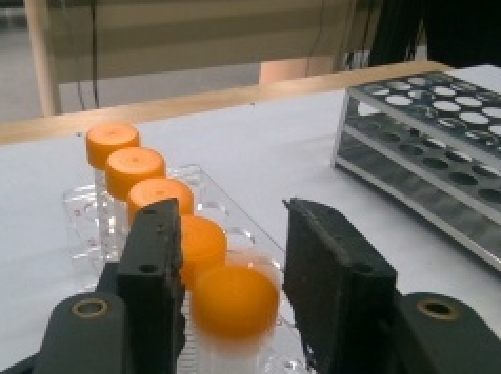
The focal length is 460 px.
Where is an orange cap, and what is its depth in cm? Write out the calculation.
Location: (110, 135)
Edges: (87, 155), (130, 126)
Size in pixels = √((130 − 87)² + (155 − 126)²) = 52 px
Physical size ≈ 2.1 cm
Distance from the camera = focal length × physical size ÷ size in pixels = 460 × 2.1 ÷ 52 = 18.6 cm
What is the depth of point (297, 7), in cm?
165.4
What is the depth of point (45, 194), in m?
0.363
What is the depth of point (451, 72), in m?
0.632
